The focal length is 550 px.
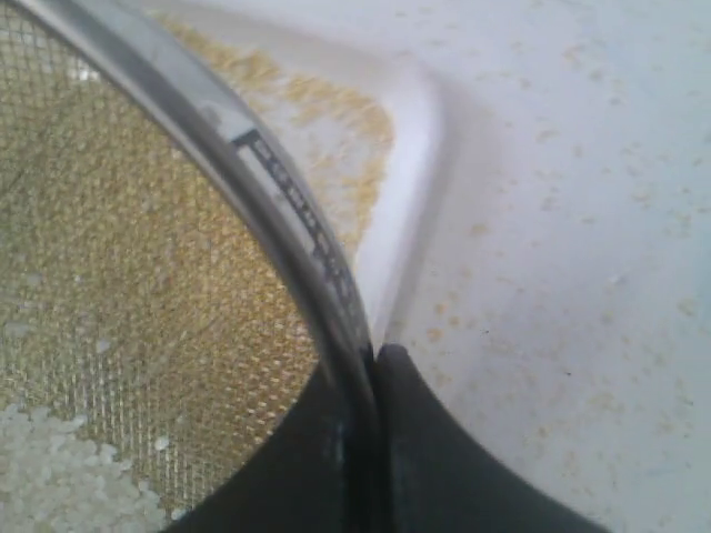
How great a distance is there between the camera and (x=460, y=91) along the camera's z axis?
0.19m

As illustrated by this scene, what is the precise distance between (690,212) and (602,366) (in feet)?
0.20

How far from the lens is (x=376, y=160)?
188mm

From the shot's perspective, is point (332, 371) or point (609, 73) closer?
point (332, 371)

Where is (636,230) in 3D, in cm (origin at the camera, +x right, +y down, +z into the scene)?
(9.9, -0.5, 19.4)

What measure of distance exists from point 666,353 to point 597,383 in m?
0.03

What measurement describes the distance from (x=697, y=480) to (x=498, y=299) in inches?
4.03

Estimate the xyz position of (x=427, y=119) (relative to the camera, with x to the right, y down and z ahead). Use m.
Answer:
(0.025, -0.043, 0.187)

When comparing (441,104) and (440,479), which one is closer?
(440,479)

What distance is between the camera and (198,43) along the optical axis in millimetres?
185

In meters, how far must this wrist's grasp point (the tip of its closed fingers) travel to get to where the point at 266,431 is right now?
0.04

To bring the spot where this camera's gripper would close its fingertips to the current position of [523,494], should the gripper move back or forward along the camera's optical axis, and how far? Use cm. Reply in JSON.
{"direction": "back", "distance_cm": 5.7}

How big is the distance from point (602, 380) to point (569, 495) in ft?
0.15

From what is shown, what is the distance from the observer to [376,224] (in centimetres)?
19.1

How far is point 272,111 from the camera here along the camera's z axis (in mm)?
187

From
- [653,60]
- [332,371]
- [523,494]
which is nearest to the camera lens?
[523,494]

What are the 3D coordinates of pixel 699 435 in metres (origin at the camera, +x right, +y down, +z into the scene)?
(0.127, 0.071, 0.204)

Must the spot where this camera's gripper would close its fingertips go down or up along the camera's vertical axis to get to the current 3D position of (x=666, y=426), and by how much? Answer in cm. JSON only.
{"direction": "down", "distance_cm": 3.4}

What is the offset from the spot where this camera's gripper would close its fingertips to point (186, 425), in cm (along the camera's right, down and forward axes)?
(-4.8, 1.6, 3.1)

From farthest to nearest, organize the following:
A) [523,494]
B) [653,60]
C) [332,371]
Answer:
[653,60] → [332,371] → [523,494]

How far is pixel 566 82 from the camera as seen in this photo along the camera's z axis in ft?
0.62

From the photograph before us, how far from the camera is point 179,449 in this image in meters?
0.15

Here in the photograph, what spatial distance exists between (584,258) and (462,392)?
66 mm

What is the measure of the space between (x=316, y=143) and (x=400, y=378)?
110mm

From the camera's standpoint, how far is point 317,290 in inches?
3.12

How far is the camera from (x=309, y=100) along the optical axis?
7.34 inches
